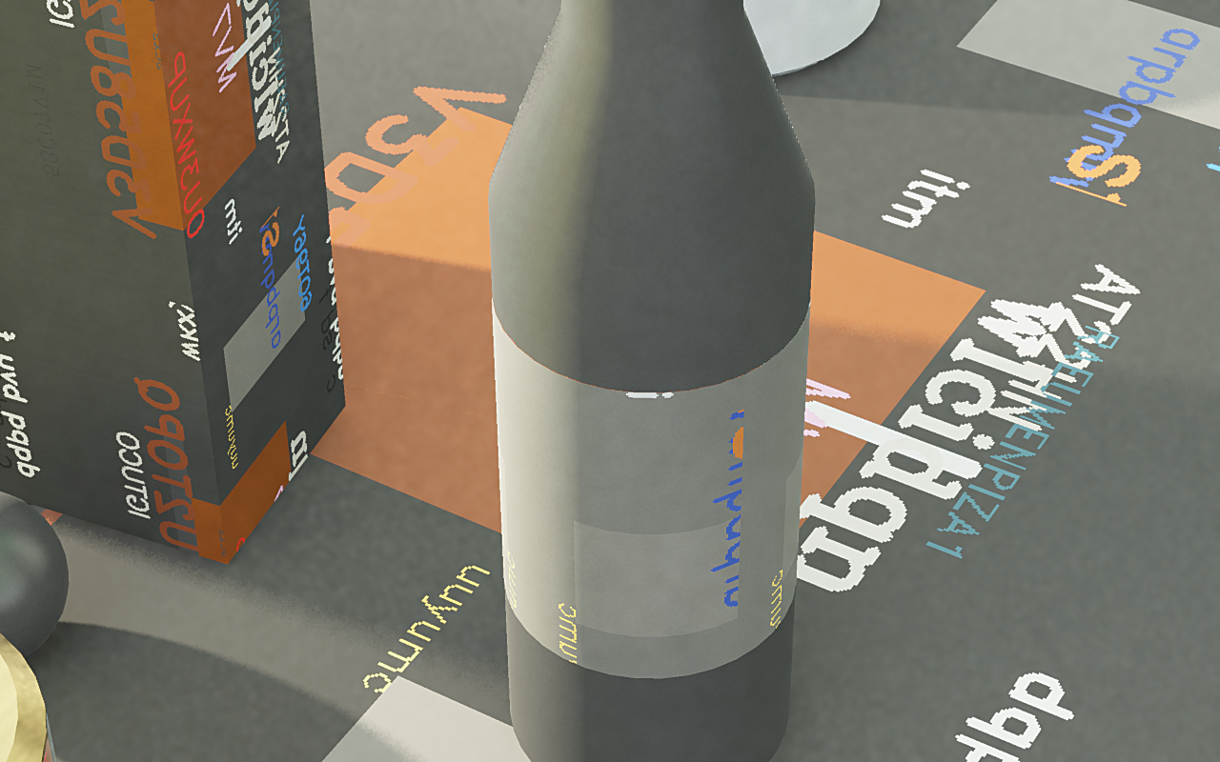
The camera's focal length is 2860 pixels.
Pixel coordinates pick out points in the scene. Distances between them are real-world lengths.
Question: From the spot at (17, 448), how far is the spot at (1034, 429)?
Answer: 23.8 cm.

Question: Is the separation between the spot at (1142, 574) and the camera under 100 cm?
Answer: Yes.

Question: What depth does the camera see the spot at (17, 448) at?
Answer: 65.1 cm.

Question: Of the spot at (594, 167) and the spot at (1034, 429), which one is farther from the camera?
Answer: The spot at (1034, 429).

